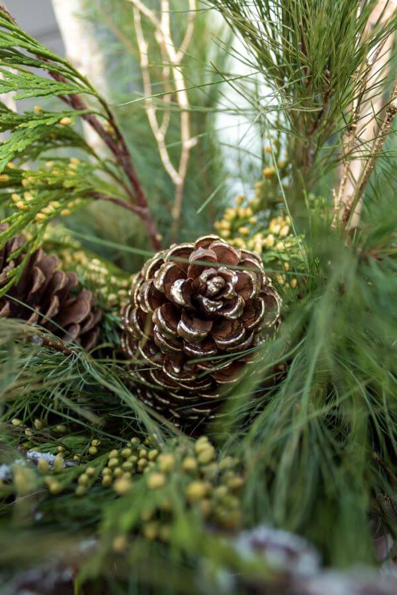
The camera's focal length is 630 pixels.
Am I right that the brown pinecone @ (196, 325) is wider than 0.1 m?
no

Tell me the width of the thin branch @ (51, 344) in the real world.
0.004 m

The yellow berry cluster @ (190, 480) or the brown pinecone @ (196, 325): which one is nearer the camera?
the yellow berry cluster

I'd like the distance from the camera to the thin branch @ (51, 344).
0.245 m

